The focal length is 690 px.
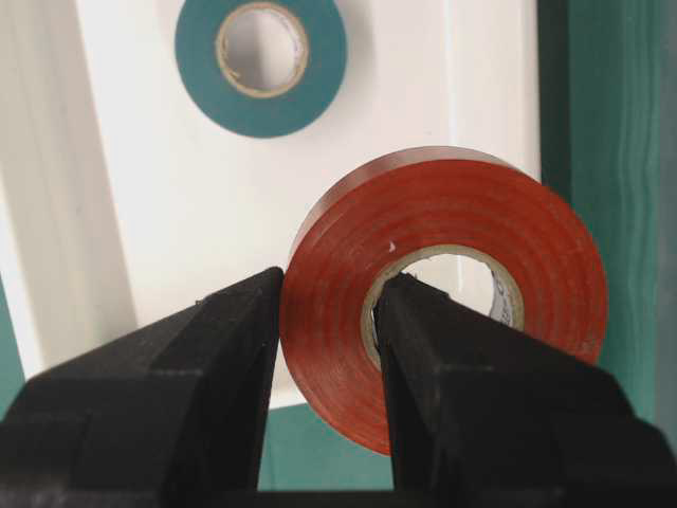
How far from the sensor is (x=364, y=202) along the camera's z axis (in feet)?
0.453

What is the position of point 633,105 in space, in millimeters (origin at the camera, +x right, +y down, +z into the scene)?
(140, -75, 322)

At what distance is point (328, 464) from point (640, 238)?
0.193m

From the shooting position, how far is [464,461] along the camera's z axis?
80 mm

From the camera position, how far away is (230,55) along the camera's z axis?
28.3 centimetres

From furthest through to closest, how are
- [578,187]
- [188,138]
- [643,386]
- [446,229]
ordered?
1. [643,386]
2. [578,187]
3. [188,138]
4. [446,229]

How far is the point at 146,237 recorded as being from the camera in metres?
0.309

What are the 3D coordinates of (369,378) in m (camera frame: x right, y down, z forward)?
(0.008, 0.025, 0.151)

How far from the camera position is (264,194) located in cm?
31.3

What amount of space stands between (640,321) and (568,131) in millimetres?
106

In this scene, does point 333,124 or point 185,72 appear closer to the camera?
point 185,72

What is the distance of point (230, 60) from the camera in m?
0.284

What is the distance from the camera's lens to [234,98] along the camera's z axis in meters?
0.283

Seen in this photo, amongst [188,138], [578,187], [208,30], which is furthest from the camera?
[578,187]

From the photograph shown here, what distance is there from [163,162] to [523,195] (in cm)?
20.1

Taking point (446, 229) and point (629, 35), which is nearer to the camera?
point (446, 229)

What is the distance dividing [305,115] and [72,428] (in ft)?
0.744

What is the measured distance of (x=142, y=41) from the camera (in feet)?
0.944

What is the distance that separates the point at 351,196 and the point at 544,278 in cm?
4.5

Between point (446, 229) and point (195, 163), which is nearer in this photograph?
point (446, 229)

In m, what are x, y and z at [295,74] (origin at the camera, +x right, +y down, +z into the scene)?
(-0.016, -0.079, 0.285)

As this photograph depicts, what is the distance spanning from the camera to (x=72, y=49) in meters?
0.283

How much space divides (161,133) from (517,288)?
20.0 centimetres
